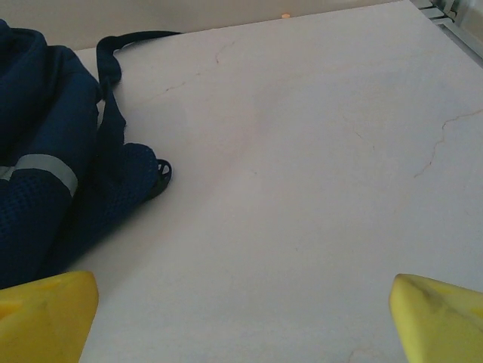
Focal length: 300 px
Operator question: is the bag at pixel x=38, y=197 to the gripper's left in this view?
Yes.
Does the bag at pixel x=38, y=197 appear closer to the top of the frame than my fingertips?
Yes.
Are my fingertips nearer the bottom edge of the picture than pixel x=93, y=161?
Yes.
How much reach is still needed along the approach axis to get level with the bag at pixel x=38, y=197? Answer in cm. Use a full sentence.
The forward distance from the fingertips along the gripper's pointing direction to the bag at pixel x=38, y=197 is 6.9 cm.
